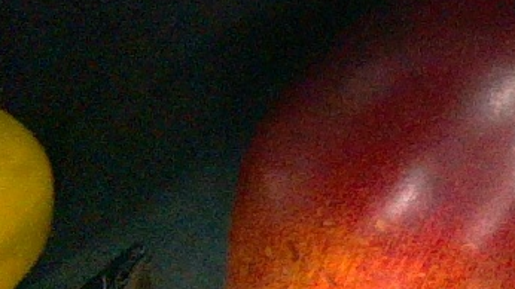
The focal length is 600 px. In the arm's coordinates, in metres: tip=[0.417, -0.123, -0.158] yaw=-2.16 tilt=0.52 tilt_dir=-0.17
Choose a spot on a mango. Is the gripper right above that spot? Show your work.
Mango: at (421, 221)
Going straight down, the gripper lands at: (393, 270)
Gap right in the picture ≈ 0.006 m
Gap up in the picture ≈ 0.011 m
Picture right, in the arm's axes = (cos(yaw), sin(yaw)) = (cos(-2.16), sin(-2.16)) = (-0.556, -0.831)
Picture up, in the arm's axes = (-sin(yaw), cos(yaw)) = (0.831, -0.556)
Move = gap right × picture right + gap up × picture up = 0.006 × (-0.556, -0.831) + 0.011 × (0.831, -0.556) = (0.006, -0.011) m
Target = tip + move = (0.417, -0.123) + (0.006, -0.011) = (0.423, -0.134) m
Distance to move = √(0.006² + (-0.011)²) = 0.013 m
Lined up (within 0.02 m)? 0.013 < 0.02, so yes
